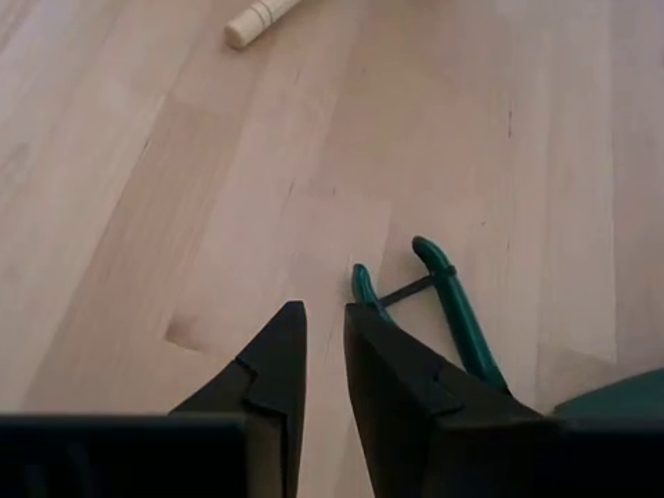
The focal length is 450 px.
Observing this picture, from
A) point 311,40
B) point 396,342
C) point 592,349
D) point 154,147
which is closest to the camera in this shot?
point 396,342

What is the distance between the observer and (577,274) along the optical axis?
10.85 inches

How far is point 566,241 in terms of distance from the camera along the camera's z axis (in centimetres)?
28.2

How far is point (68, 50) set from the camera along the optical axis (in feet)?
0.790

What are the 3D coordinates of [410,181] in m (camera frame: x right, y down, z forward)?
(0.045, -0.039, 0.269)

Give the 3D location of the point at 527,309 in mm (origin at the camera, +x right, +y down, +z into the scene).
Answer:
(107, 33, 259)

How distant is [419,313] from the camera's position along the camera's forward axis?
24.0cm

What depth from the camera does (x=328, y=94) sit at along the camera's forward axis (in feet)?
0.906

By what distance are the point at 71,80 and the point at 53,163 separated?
0.176 feet

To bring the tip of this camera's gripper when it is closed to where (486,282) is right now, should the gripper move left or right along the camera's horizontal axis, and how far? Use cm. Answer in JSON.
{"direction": "right", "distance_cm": 8.5}

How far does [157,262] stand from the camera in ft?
0.698

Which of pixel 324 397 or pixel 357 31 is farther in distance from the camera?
pixel 357 31

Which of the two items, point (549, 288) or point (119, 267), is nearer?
point (119, 267)

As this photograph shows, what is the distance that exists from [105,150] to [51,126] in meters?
0.031

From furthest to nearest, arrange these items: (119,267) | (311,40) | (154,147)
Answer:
(311,40), (154,147), (119,267)

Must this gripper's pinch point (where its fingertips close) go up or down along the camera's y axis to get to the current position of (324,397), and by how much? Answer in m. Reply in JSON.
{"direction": "down", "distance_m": 0.052}

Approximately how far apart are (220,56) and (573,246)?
24.1 centimetres

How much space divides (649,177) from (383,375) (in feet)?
1.060

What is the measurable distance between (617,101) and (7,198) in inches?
15.54

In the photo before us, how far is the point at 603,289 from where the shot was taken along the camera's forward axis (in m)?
0.277

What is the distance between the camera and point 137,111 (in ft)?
0.783

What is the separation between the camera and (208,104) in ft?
0.826

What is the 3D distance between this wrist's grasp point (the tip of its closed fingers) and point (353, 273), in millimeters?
127

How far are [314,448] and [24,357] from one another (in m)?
0.135

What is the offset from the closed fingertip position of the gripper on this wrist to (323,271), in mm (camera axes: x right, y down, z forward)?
(-5, -6, 124)

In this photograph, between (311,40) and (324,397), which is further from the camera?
(311,40)

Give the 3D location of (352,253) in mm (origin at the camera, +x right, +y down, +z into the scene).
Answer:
(10, 3, 242)
